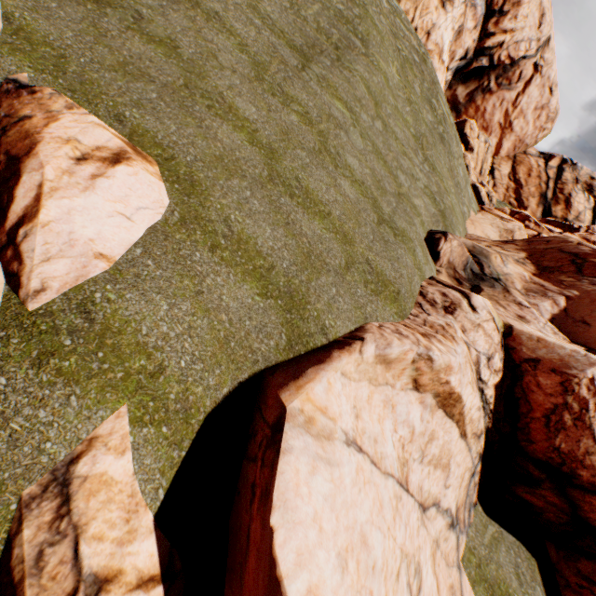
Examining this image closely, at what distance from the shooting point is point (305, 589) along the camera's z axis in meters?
3.22

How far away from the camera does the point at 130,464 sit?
358 centimetres

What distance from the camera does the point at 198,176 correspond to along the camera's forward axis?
6.31 m

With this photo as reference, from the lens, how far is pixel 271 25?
11781mm

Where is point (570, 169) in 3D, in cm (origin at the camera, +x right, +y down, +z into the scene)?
(4316, -2044, 4722)

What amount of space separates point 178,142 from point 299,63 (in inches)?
321

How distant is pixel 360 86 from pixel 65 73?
12.1 metres

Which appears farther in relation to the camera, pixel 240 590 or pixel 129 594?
pixel 240 590

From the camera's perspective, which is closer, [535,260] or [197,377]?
[197,377]

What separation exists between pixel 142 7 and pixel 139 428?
1071cm

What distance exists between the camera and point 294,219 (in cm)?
748

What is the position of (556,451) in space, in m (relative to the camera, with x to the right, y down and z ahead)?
(7.55, 4.48, 8.71)

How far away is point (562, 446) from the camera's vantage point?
8695mm

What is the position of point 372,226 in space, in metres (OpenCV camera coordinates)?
(2.45, -2.33, 9.73)

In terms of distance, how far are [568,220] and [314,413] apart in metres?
59.5

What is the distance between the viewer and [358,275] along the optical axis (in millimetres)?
8102

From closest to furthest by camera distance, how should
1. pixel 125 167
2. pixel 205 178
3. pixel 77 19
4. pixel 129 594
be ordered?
pixel 129 594 → pixel 125 167 → pixel 205 178 → pixel 77 19

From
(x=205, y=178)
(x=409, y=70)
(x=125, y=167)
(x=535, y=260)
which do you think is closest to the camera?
(x=125, y=167)

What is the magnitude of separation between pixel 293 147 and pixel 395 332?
6170 millimetres

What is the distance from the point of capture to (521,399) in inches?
368

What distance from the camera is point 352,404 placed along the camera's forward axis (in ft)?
17.7

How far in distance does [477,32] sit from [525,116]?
16887mm
